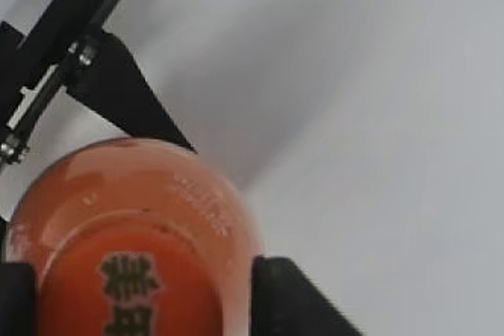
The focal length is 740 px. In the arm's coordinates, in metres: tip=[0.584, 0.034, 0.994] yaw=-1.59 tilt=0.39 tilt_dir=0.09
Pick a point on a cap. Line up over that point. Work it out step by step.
Cap: pixel (136, 327)
Spot straight below the gripper: (146, 318)
Offset right in the image ~ -0.001 m
Offset up in the image ~ 0.000 m
Image right, in the arm's axes = (cos(yaw), sin(yaw)) = (cos(-1.59), sin(-1.59)) = (-0.019, -1.000)
Image up, in the arm's axes = (-sin(yaw), cos(yaw)) = (1.000, -0.019)
Move = offset right * image right + offset up * image up = -0.001 * (-0.019, -1.000) + 0.000 * (1.000, -0.019) = (0.000, 0.001) m
New position = tip + move = (0.584, 0.034) + (0.000, 0.001) = (0.584, 0.035) m
Length of the move = sqrt(0.000**2 + 0.001**2) = 0.001 m
Already lined up (within 0.02 m)? 0.001 < 0.02, so yes
